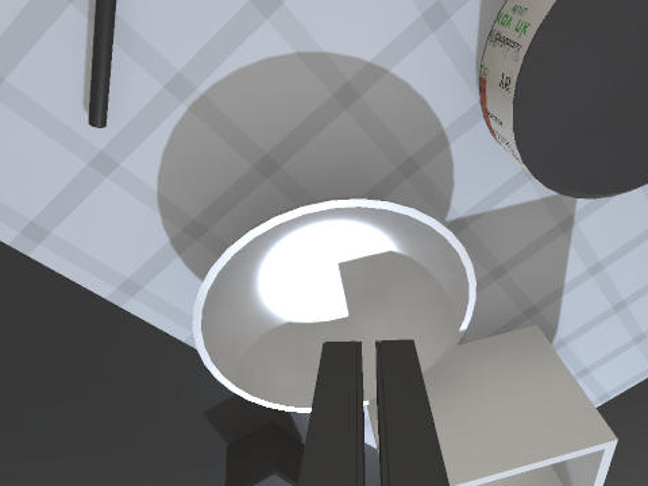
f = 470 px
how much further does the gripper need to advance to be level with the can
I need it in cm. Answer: 8.6 cm.
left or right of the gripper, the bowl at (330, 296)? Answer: Left.
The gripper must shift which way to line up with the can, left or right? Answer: Right.
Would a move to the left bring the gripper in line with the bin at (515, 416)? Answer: No.
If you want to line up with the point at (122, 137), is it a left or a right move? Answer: Left.
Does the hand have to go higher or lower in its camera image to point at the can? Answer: Up.
